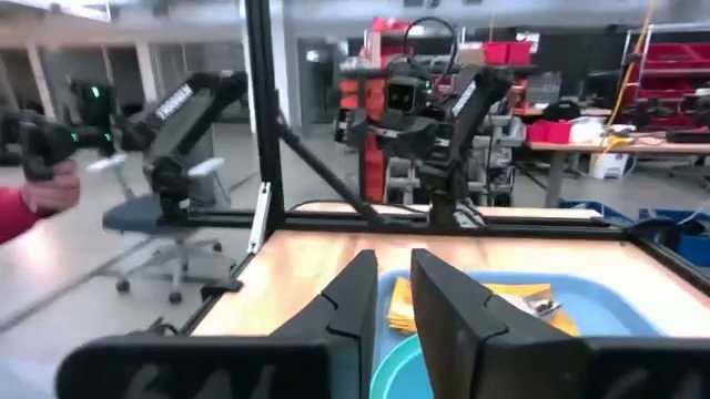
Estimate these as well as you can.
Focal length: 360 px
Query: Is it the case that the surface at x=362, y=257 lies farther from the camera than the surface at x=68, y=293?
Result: no
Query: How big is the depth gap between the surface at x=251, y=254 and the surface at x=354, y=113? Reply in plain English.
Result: Just about 5.3 inches.
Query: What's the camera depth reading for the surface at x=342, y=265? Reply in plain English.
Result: Approximately 24.7 inches.
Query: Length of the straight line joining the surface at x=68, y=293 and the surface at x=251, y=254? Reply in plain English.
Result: Estimated: 79.0 inches.
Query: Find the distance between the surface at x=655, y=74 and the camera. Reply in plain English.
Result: The camera is 123.4 inches from the surface at x=655, y=74.
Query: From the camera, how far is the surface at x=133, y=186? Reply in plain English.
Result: Estimated at 89.4 inches.
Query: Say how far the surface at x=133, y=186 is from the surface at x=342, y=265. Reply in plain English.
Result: Around 85.3 inches.
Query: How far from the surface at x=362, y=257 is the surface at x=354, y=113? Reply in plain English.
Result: Estimated: 18.3 inches.
